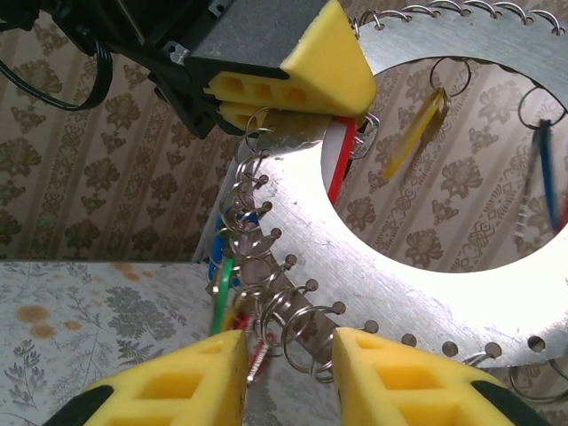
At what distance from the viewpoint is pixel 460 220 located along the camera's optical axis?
0.586m

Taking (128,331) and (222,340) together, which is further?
(128,331)

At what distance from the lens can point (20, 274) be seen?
55.3 cm

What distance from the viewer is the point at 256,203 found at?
0.435 ft

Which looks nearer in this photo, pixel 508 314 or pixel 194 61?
pixel 508 314

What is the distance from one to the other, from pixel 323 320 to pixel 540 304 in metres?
0.063

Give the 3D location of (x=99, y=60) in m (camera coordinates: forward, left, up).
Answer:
(0.160, 0.087, 0.071)

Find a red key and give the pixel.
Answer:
[259,355]

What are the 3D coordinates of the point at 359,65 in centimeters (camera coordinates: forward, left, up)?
(13.1, -2.8, 5.6)

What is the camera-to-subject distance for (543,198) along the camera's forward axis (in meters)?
0.516

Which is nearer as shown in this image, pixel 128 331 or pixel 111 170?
pixel 128 331

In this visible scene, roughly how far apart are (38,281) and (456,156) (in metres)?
0.730

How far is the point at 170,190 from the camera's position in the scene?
82.3 centimetres

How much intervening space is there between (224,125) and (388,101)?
606mm

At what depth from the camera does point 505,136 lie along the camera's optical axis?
556 mm

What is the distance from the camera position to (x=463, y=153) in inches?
23.36

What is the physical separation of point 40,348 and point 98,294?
154 mm

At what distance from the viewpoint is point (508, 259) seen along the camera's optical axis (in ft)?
1.754
